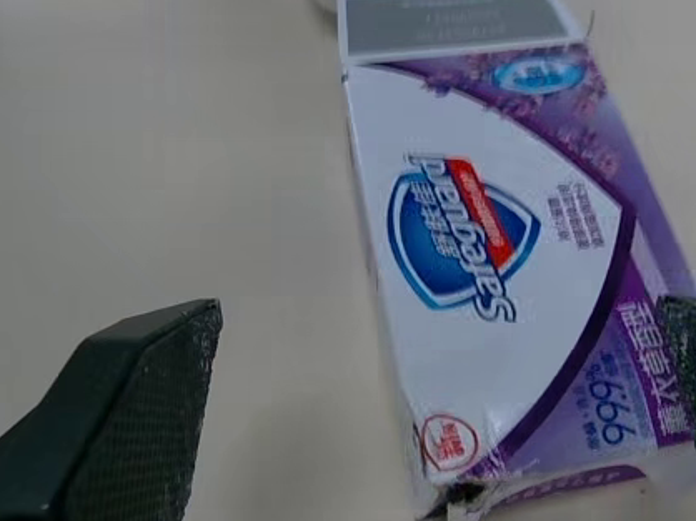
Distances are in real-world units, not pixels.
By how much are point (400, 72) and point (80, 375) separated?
0.385ft

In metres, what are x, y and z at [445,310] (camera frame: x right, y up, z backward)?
(0.018, -0.009, -0.121)

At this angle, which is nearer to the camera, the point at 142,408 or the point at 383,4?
the point at 142,408

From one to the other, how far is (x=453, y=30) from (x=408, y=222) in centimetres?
6.9

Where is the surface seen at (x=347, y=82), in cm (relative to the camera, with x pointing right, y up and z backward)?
(0.0, 4.4, -16.1)

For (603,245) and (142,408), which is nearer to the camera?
(142,408)

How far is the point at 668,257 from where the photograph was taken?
12.6cm

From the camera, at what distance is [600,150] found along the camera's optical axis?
0.473 ft

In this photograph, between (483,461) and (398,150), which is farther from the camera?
(398,150)

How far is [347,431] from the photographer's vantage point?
140 millimetres

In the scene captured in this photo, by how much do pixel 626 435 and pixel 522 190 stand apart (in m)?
0.06

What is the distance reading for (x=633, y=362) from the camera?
0.11 meters

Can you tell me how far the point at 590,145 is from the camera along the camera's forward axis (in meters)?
0.14

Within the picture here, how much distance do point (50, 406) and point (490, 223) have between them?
0.09 meters

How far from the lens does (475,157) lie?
0.470 feet

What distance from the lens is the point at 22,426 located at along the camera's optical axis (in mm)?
64

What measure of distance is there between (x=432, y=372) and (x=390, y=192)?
4.3cm

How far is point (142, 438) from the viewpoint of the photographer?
72 mm

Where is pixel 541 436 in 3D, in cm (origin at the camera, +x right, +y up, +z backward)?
(3.2, -2.9, -10.5)

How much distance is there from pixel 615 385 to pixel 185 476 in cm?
7.2

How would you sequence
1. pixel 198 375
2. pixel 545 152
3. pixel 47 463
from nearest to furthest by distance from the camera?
pixel 47 463, pixel 198 375, pixel 545 152

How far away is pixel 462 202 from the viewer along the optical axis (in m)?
0.14

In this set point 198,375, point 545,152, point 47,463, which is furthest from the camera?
point 545,152
